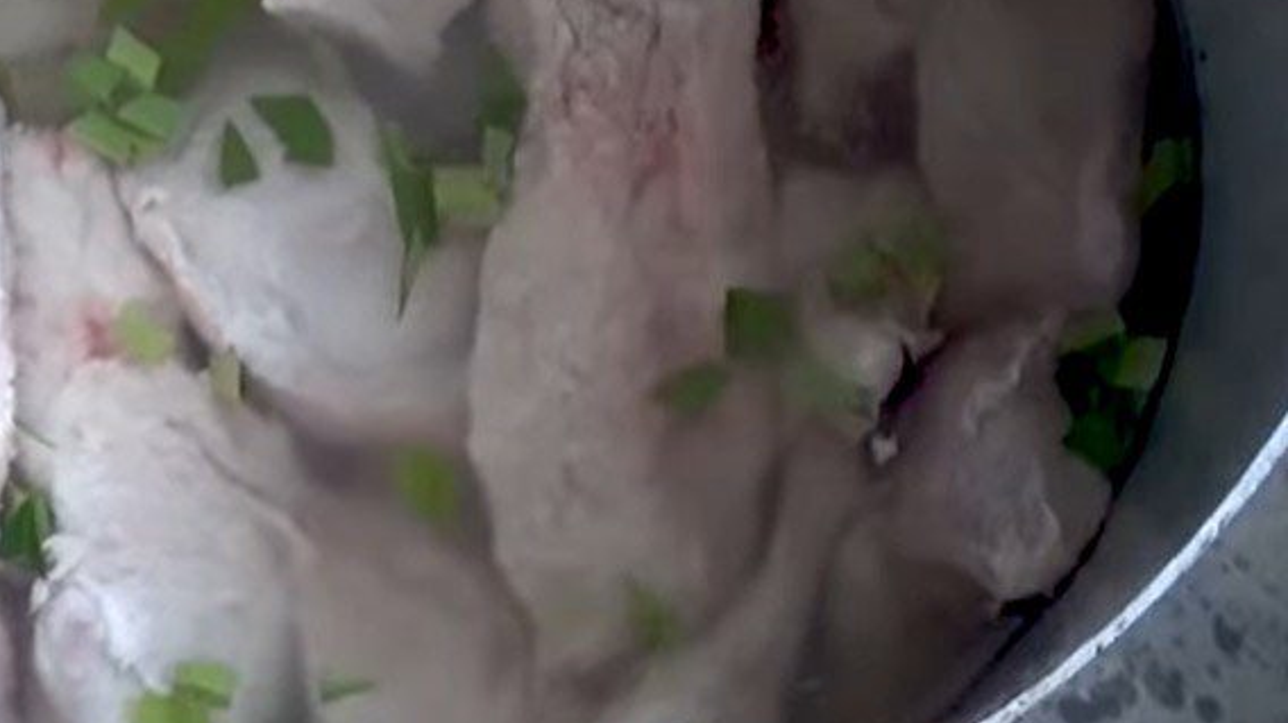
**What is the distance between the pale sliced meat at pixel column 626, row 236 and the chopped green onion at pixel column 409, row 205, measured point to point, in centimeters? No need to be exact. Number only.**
3

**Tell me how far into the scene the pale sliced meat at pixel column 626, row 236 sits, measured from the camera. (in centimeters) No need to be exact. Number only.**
49

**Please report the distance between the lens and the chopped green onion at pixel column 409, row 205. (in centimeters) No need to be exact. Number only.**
50

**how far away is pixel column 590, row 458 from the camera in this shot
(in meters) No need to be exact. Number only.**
0.49

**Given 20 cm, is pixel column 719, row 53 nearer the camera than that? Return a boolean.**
false

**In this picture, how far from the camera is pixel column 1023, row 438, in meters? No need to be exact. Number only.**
0.48

